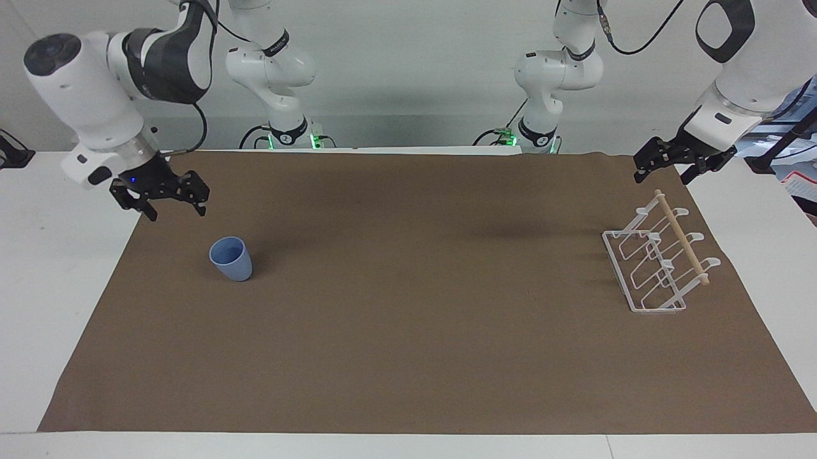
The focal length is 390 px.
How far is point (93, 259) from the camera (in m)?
0.999
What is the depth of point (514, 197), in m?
1.144
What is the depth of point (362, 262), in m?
1.014
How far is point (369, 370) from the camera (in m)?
0.854
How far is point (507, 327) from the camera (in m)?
0.917
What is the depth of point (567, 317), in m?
0.928
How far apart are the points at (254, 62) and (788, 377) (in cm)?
150.0
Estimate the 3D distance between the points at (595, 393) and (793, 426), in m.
0.401
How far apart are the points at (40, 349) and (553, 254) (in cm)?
121.8
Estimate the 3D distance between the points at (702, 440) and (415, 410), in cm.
57.9
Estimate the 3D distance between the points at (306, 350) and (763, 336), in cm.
106.3
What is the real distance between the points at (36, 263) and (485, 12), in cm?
161.9
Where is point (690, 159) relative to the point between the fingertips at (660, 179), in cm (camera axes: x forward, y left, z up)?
-6.8, -0.8, 2.5
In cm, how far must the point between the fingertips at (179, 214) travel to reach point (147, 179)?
14.2
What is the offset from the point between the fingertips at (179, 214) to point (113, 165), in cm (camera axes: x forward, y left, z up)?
-18.4, -1.1, 6.6
